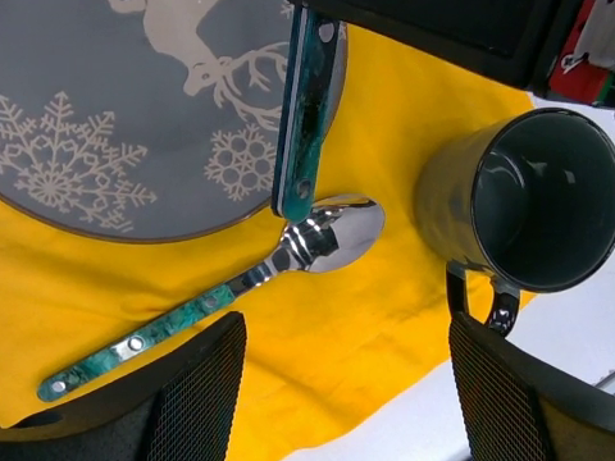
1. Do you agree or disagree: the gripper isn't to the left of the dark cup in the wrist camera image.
disagree
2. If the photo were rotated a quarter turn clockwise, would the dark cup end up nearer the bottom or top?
bottom
